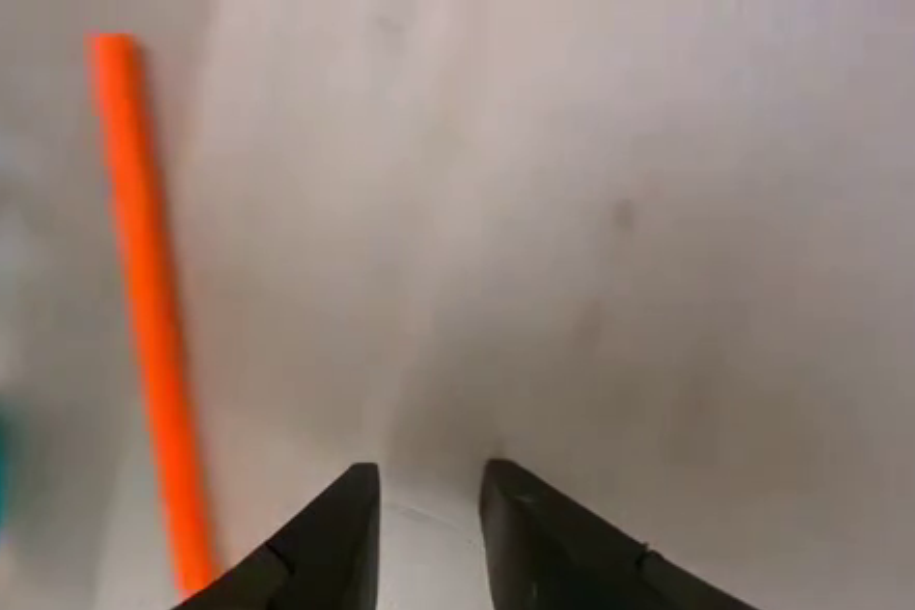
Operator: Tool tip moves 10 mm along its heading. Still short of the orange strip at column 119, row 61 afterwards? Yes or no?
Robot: Yes.
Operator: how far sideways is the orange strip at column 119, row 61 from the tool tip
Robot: 53 mm to the left, more or less.
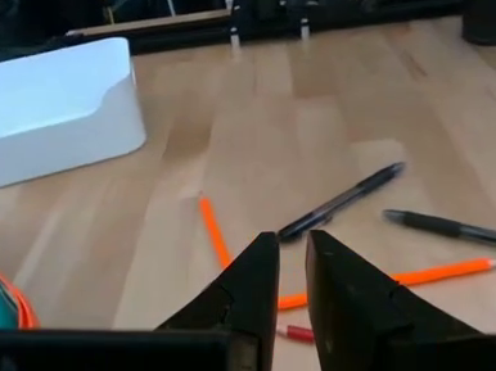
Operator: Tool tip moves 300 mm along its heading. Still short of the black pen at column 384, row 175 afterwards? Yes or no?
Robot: No.
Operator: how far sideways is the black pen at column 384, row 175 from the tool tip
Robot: 97 mm to the right, more or less.
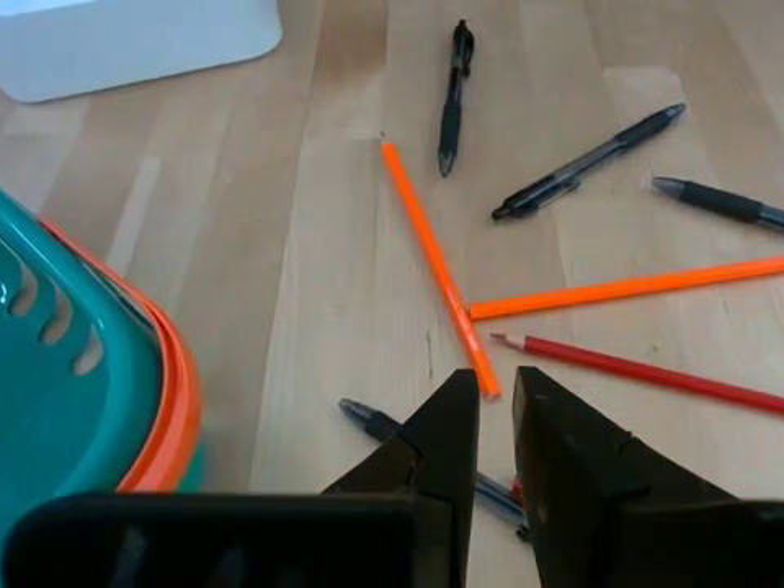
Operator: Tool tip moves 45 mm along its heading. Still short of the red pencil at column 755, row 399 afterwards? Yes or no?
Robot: Yes.
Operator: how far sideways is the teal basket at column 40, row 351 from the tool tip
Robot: 201 mm to the left, more or less.
